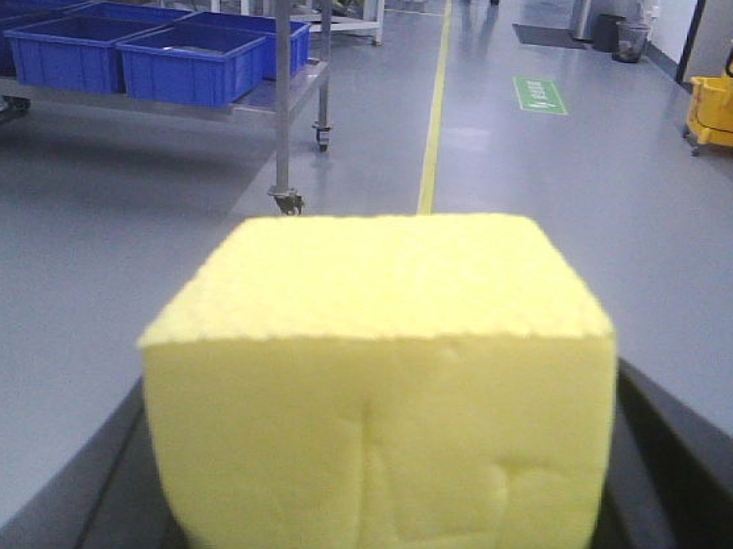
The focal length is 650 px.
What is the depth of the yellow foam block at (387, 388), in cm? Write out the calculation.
Real size ~ 5.5 cm
Edge pixels: (144, 388), (615, 388)
Size in pixels = 615 - 144 = 471 px
Distance from the camera = focal length * real size / size in pixels = 650 * 5.5 / 471 = 7.6 cm
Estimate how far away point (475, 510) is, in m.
0.080
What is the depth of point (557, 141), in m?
3.208
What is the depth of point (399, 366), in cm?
7.2
